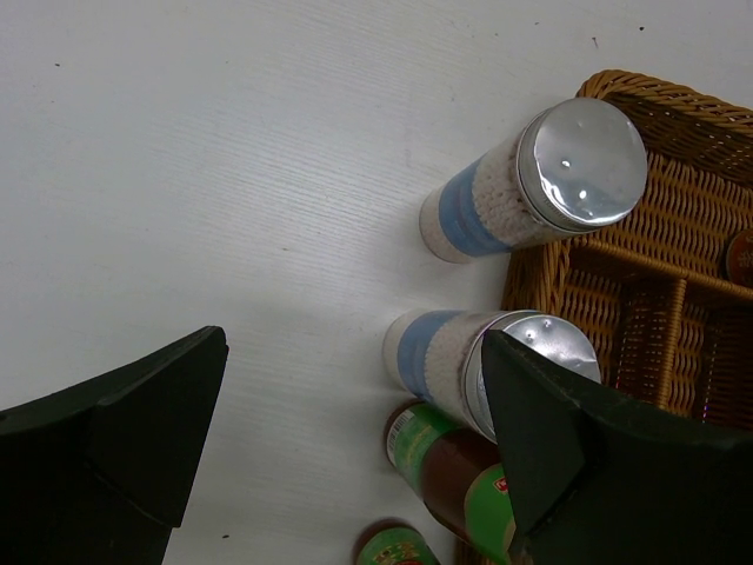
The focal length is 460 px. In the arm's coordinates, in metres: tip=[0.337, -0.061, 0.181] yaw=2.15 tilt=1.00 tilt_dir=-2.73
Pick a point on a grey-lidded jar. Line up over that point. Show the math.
Grey-lidded jar: pixel (568, 177)
Spot straight below the gripper: (298, 335)
Gap right in the picture ≈ 0.096 m
Gap up in the picture ≈ 0.067 m
Picture right, in the arm's axes = (cos(yaw), sin(yaw)) = (cos(2.15), sin(2.15)) = (-0.547, 0.837)
Picture up, in the arm's axes = (-sin(yaw), cos(yaw)) = (-0.837, -0.547)
Move = gap right · picture right + gap up · picture up = 0.096 · (-0.547, 0.837) + 0.067 · (-0.837, -0.547) = (-0.109, 0.044) m
Target = tip + move = (0.337, -0.061) + (-0.109, 0.044) = (0.228, -0.017) m
Length of the move = √((-0.109)² + 0.044²) = 0.118 m
Lined up already (within 0.02 m)? 0.118 ≥ 0.02, so no
